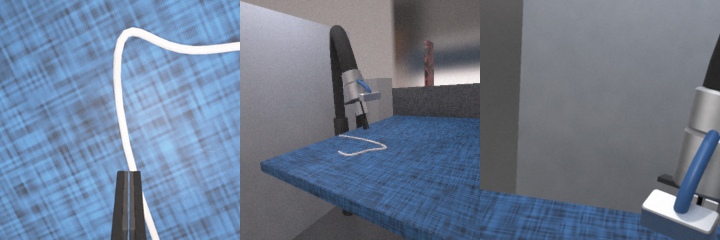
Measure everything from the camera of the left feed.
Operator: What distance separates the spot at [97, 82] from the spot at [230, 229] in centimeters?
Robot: 18.1 centimeters
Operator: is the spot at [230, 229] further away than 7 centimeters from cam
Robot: yes
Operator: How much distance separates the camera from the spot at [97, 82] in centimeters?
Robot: 15.3 centimeters
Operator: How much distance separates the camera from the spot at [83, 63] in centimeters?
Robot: 15.3 centimeters
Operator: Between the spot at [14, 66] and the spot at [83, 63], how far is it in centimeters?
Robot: 6.3 centimeters
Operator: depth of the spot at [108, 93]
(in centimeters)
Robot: 15.3 centimeters
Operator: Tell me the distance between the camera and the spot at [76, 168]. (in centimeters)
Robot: 16.3 centimeters
